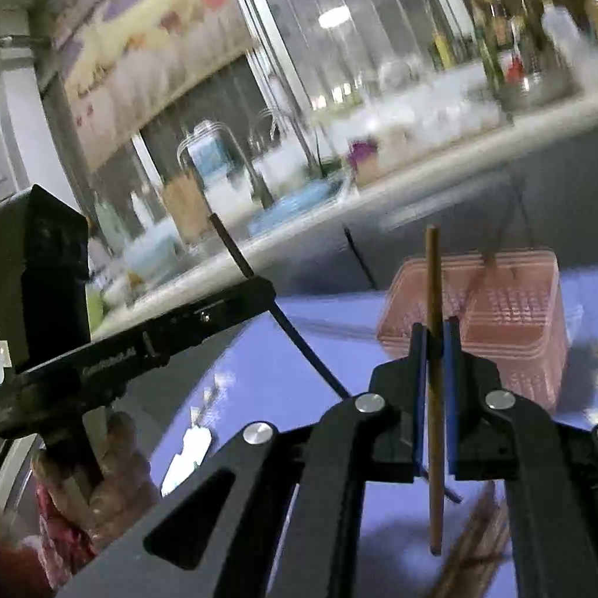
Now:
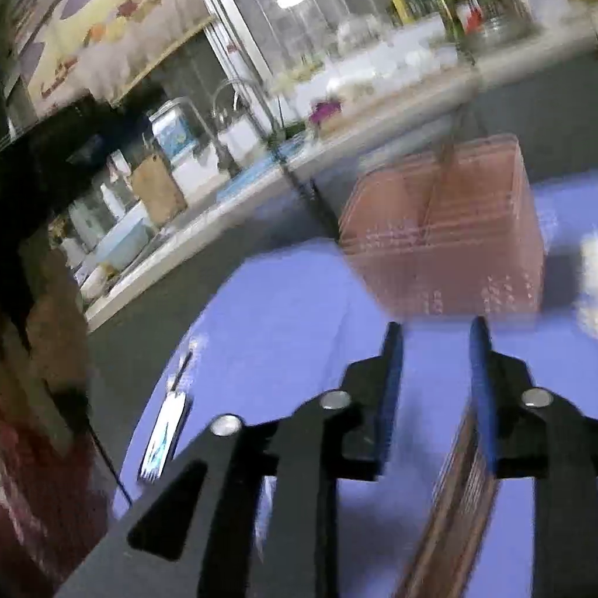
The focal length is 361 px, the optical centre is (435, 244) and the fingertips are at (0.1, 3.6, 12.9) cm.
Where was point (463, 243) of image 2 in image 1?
[499, 356]
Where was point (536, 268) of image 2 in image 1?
[558, 367]
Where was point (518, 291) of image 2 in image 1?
[540, 394]
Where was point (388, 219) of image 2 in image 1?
[426, 311]
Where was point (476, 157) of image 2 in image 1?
[515, 265]
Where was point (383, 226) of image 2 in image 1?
[421, 317]
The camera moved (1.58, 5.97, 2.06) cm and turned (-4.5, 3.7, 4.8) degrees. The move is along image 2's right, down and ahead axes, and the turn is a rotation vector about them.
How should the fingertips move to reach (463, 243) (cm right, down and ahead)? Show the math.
In image 1: (499, 356)
Lens distortion: small
Without the rotation = (499, 356) rotated by (4.5, -3.7, -4.8) degrees = (482, 320)
Disparity in y = 320 - 243 = 77 px
Pixels from centre = 320 - 244 = 76 px
Depth = (focal length * move down - pixels from centre * move ahead) / disparity = (361 * 5.97 - 76 * 2.06) / 77 = (2155.17 - 156.56) / 77 = 1998.61 / 77 = 26.0 cm
Right of the camera = (x - centre x) * depth / focal length = (463 - 435) * 26.0 / 361 = 2.0 cm
Down from the camera = (y - centre y) * depth / focal length = (243 - 244) * 26.0 / 361 = -0.1 cm
Offset = (right, down, depth) - fingertips = (2.0, -0.1, 26.0) - (0.1, 3.6, 12.9) = (1.9, -3.7, 13.1) cm
Between the fingers? no
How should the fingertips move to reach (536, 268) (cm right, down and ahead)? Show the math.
In image 1: (558, 367)
Lens distortion: too large to triangulate
Depth ~ 29.5 cm
Right of the camera ~ 8.5 cm
Down from the camera ~ 2.0 cm
Offset = (right, down, depth) - fingertips = (8.5, 2.0, 29.5) - (0.1, 3.6, 12.9) = (8.4, -1.6, 16.6) cm
Between the fingers? no
